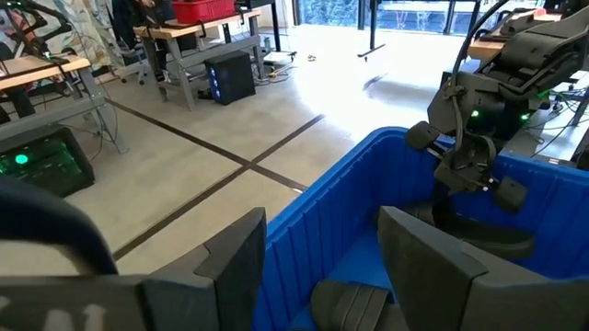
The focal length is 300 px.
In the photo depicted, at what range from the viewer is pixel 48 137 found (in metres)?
2.095

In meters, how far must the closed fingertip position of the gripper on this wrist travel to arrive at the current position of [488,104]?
0.341

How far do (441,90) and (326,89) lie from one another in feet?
10.634

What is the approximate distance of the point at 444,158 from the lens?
43.0cm

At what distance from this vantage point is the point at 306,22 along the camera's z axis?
5522mm

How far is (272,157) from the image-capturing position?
95.57 inches

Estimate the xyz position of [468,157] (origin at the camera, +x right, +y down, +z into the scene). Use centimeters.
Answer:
(24.0, -1.5, 41.3)

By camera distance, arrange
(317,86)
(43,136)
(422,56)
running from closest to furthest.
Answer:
1. (43,136)
2. (317,86)
3. (422,56)

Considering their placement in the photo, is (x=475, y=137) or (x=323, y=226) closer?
(x=475, y=137)

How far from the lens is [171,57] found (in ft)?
10.797

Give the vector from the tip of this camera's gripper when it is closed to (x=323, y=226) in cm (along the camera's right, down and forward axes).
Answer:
(3.2, 7.2, 35.8)

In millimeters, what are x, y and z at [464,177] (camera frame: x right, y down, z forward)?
(231, 13, 408)

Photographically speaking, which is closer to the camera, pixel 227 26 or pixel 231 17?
pixel 231 17

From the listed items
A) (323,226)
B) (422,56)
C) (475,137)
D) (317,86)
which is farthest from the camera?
(422,56)

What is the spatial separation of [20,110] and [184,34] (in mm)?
1525

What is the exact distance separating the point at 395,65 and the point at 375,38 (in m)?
1.110

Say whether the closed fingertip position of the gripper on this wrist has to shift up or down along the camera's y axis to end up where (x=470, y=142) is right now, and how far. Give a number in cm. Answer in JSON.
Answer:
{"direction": "up", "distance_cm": 5.5}

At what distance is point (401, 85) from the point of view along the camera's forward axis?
11.249 ft

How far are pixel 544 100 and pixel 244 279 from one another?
46.0 centimetres

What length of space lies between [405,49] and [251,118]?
114.76 inches

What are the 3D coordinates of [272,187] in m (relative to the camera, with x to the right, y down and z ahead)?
(-0.167, 0.130, 2.106)

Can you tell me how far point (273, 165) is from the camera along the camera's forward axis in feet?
7.628

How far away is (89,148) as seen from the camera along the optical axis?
270.0cm

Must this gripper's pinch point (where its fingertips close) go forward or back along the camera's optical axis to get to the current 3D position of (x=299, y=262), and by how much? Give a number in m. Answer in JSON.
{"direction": "forward", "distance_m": 0.326}

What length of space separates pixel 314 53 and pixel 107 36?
3077mm

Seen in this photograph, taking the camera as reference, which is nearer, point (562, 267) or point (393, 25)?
point (562, 267)

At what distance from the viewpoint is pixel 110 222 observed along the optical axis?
1939mm
